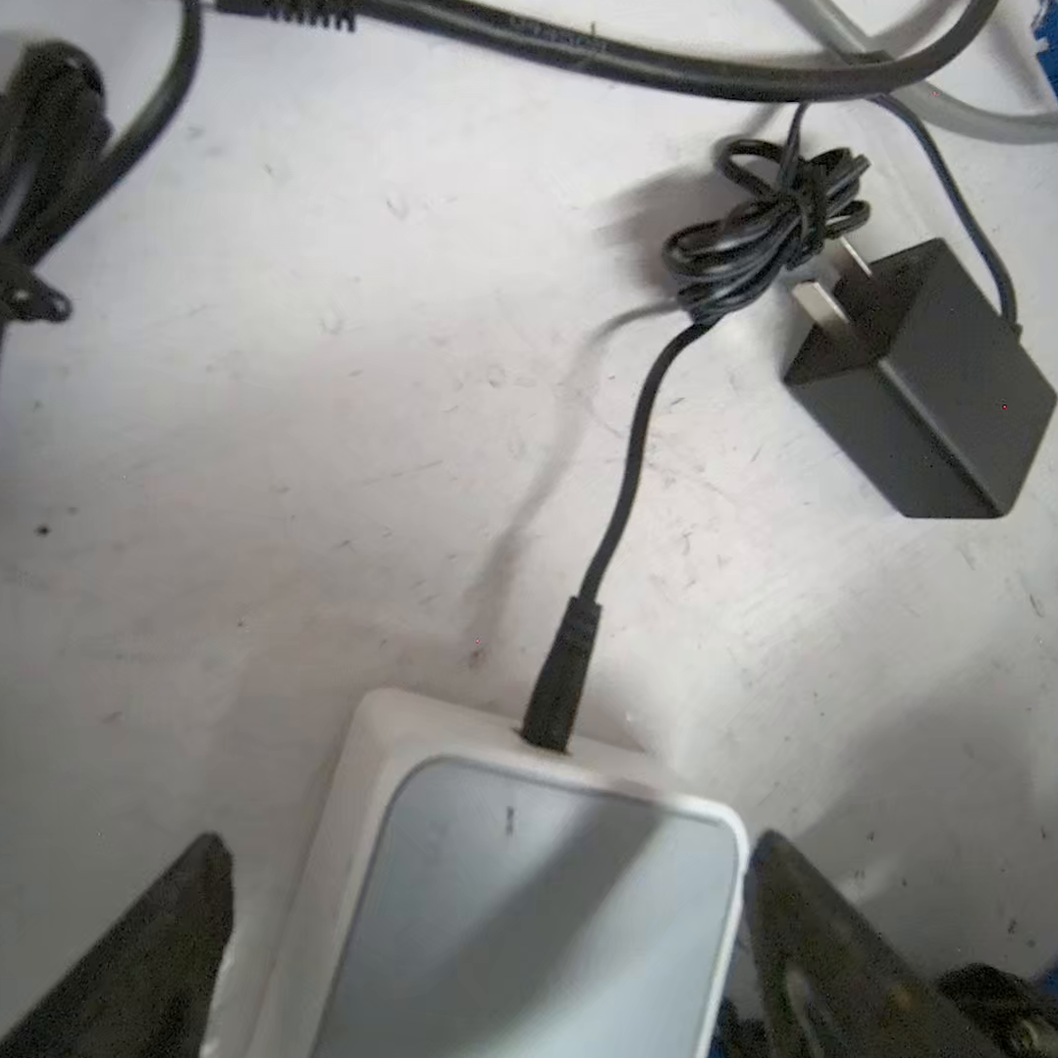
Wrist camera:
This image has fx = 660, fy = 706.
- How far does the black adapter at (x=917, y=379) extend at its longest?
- ~0.058 metres
